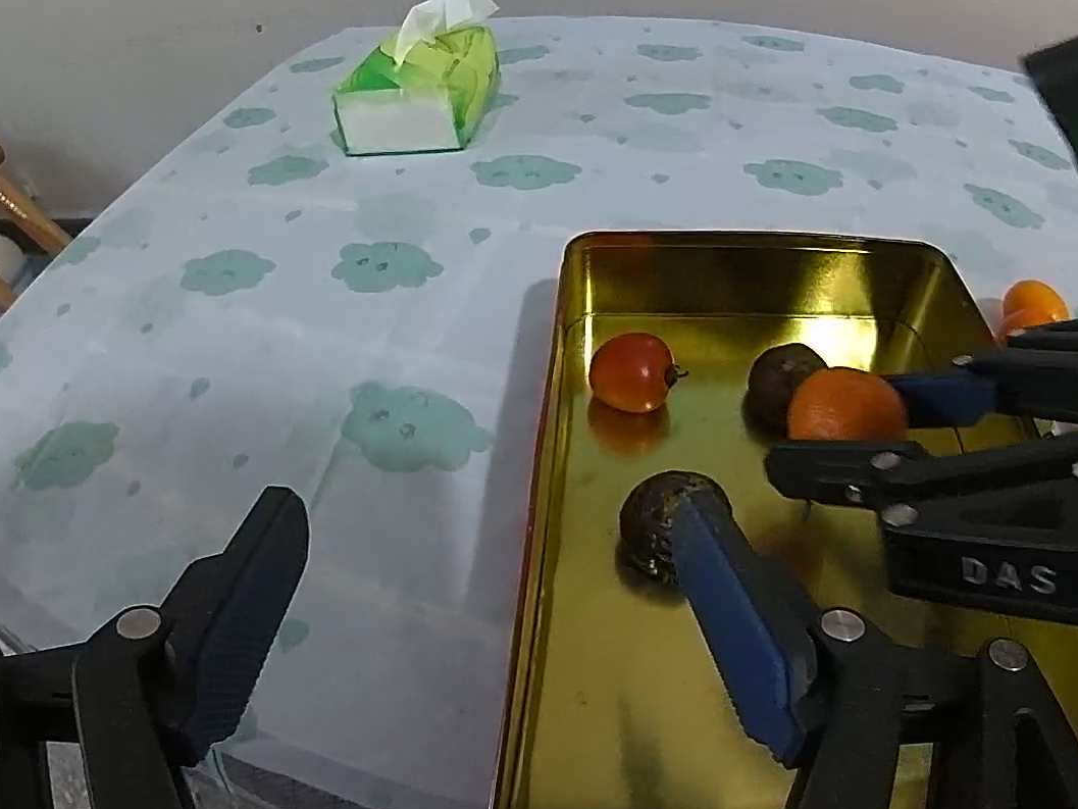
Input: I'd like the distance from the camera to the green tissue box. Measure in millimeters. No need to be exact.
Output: Roughly 411 mm.
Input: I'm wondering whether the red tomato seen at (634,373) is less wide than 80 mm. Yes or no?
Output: Yes.
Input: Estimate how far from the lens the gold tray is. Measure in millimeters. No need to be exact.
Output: Roughly 145 mm.
